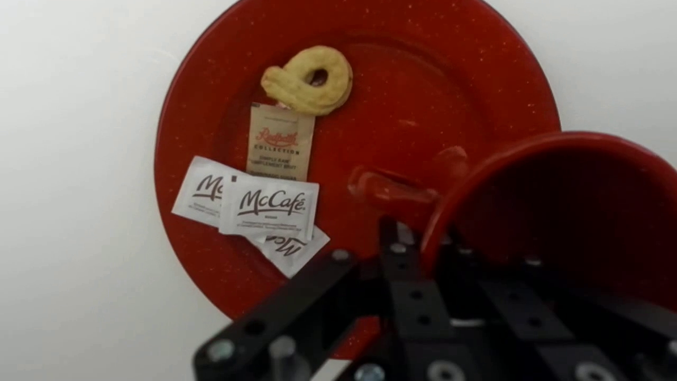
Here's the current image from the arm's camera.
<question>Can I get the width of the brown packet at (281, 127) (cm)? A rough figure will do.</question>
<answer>4 centimeters</answer>
